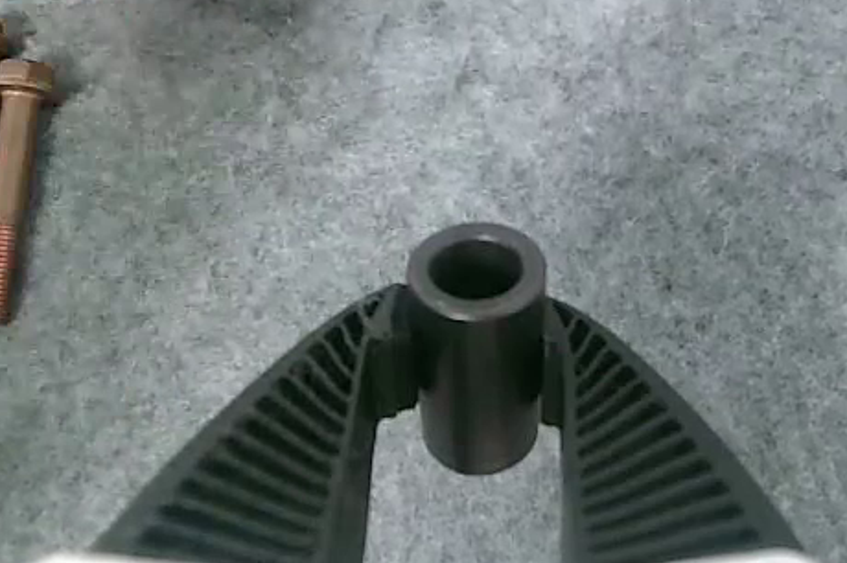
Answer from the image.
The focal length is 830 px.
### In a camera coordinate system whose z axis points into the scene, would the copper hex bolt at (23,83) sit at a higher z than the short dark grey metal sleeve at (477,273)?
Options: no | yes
yes

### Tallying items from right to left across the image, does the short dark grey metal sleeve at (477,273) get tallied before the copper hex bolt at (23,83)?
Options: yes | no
yes

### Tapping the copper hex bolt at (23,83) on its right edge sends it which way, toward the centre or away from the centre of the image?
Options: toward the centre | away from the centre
away from the centre

